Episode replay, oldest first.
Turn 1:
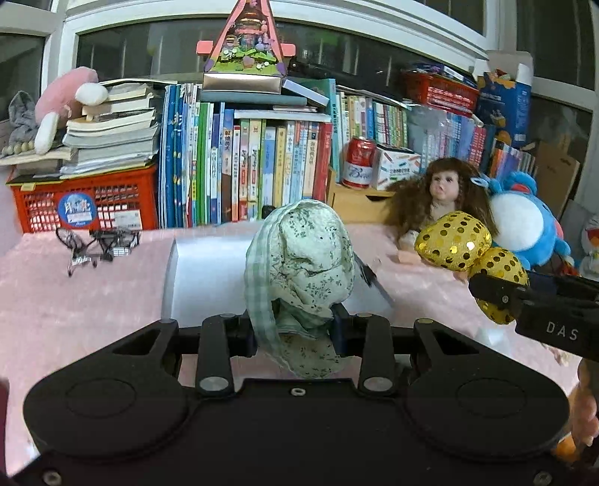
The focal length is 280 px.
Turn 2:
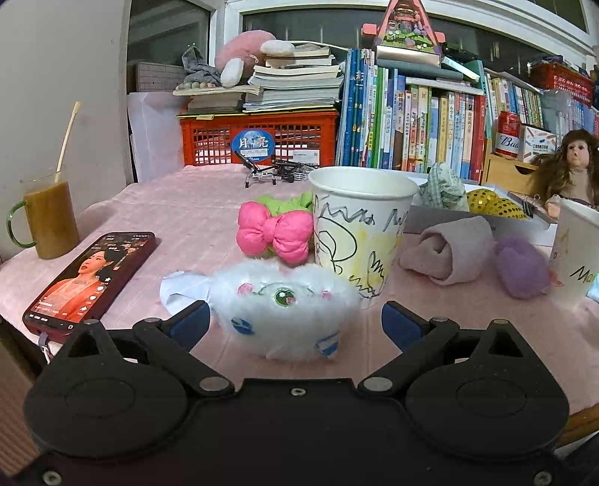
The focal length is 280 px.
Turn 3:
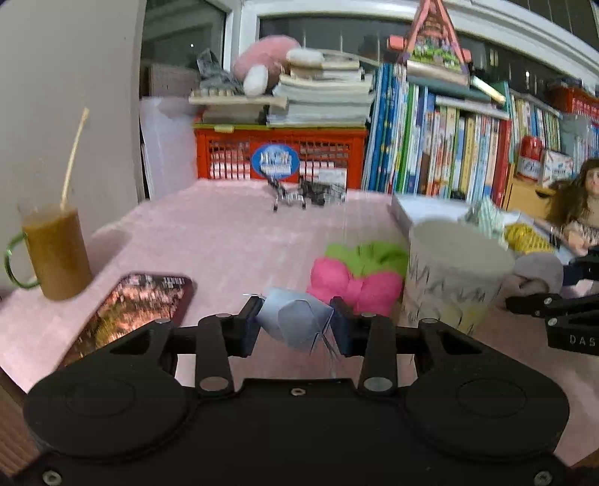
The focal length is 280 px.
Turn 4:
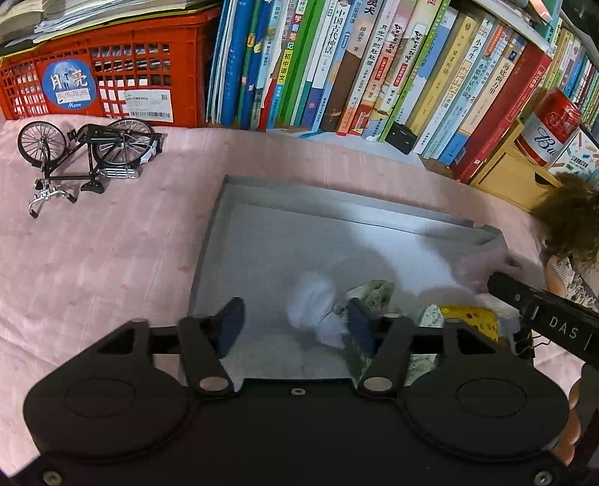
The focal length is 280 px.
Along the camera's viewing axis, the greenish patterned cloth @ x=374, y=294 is 7.0 inches out.
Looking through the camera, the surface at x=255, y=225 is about 9.1 inches away.
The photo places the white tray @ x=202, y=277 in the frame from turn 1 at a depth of 16.4 inches.
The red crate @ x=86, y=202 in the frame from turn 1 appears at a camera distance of 17.9 inches.
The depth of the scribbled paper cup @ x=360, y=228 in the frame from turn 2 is 6.5 inches.
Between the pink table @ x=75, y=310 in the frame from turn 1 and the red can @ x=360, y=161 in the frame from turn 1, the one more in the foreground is the pink table.
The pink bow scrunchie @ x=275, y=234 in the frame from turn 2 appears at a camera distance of 8.5 inches.
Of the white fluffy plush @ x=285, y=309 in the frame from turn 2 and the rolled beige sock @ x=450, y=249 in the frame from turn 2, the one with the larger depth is the rolled beige sock.
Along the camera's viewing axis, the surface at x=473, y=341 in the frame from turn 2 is 3.0 inches out.
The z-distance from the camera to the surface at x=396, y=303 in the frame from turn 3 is 7.4 inches.
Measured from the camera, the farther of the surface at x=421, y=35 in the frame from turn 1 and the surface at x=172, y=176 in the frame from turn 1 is the surface at x=421, y=35 in the frame from turn 1.
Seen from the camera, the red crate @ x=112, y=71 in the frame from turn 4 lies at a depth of 8.3 inches.
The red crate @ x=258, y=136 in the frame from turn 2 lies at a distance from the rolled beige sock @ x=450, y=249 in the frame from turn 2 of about 20.5 inches.
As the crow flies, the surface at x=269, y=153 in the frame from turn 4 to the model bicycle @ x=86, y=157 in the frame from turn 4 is 7.9 inches.
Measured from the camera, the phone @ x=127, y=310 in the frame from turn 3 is 7.6 inches away.
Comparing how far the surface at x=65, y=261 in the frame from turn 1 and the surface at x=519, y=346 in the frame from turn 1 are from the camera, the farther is the surface at x=65, y=261 in the frame from turn 1.
